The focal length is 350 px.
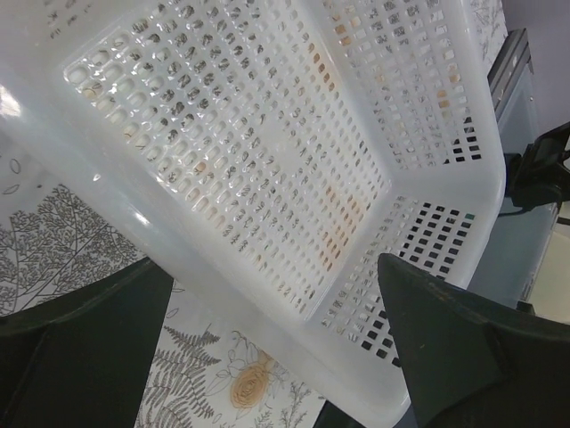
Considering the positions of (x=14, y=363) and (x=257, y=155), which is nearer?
(x=14, y=363)

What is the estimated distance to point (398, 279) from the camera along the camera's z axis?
12.5 centimetres

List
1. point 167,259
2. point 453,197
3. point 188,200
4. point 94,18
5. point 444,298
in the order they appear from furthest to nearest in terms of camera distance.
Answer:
point 453,197 > point 188,200 > point 94,18 > point 167,259 > point 444,298

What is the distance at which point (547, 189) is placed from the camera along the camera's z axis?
16.38 inches

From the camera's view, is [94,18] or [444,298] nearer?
[444,298]

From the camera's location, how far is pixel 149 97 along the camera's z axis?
216 mm

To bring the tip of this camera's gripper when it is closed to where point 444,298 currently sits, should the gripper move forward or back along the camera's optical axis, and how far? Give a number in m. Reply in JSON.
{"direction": "back", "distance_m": 0.056}

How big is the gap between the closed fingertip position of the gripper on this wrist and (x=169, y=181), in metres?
0.116

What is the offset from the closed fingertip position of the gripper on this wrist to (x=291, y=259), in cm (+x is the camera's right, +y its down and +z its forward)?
(1.4, 2.0, 16.2)

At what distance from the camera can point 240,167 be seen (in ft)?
0.870

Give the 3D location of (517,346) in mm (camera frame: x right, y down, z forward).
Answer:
(44, 24, 64)

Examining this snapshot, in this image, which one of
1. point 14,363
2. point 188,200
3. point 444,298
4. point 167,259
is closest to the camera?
point 14,363

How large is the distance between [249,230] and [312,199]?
0.071 m

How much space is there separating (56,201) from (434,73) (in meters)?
0.294

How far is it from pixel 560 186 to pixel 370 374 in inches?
13.44

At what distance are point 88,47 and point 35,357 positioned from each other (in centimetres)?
18.4

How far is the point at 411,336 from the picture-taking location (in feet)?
0.373

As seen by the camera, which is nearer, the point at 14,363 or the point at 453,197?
the point at 14,363

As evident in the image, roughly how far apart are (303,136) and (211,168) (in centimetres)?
9.2

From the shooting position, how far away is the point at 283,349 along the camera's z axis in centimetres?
17.1

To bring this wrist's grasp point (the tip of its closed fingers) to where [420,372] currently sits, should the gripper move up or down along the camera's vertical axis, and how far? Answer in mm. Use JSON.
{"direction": "down", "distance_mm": 29}

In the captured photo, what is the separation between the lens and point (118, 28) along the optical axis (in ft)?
0.655

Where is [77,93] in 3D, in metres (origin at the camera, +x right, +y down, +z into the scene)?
(-0.111, -0.068, 0.191)

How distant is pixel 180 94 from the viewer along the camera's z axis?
0.228 m

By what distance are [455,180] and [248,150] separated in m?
0.221

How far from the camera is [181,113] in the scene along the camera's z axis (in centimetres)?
23.0

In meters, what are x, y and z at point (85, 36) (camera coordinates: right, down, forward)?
(-0.106, -0.099, 0.190)
